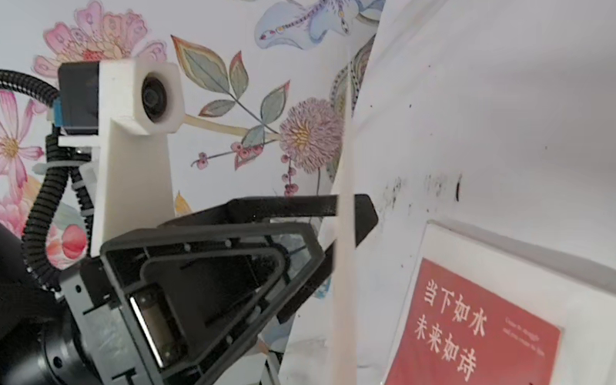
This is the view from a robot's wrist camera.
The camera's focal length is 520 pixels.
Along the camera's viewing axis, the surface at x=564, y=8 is 30 cm out.
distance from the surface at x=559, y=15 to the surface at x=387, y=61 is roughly 27 cm
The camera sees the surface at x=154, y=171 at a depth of 24 cm.
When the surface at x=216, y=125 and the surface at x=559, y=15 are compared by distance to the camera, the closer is the surface at x=559, y=15.
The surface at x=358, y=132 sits 59 cm from the camera.
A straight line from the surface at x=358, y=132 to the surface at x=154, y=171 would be 37 cm long.
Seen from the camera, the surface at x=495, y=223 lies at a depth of 31 cm.
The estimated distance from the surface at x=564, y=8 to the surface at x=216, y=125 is 44 cm.
